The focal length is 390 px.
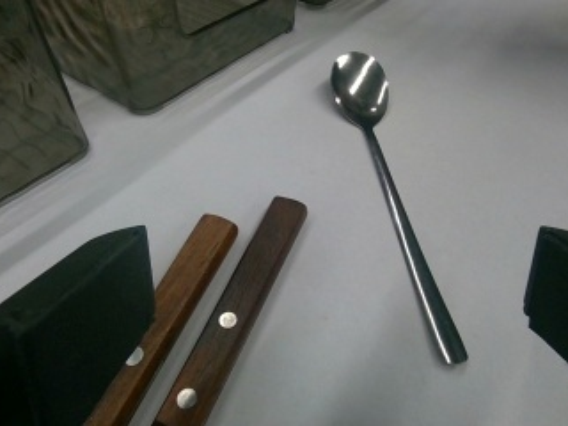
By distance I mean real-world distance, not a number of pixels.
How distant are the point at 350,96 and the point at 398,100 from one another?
0.132ft

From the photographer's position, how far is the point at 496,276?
0.160 meters

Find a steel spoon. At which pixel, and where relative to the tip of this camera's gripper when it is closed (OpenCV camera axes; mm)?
(389, 187), offset (37, -20, 76)

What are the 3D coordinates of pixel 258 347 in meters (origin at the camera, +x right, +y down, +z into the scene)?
(-0.009, 0.047, 0.137)

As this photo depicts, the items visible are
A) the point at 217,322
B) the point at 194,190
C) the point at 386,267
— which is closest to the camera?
the point at 217,322

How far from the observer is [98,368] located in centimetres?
6.8

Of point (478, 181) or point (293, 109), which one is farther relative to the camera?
point (293, 109)

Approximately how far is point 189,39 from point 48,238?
0.124 meters

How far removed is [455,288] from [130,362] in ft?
0.406

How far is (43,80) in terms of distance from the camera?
0.160 meters

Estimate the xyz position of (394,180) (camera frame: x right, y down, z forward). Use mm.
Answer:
(57, -17, 194)

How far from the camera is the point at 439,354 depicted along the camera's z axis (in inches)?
5.41

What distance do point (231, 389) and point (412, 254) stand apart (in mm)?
91

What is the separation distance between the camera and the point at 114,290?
2.82 inches

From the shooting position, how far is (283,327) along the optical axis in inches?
5.58

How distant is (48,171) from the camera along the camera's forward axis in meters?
0.181

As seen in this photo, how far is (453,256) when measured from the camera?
0.543 feet

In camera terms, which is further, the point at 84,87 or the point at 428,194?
the point at 84,87
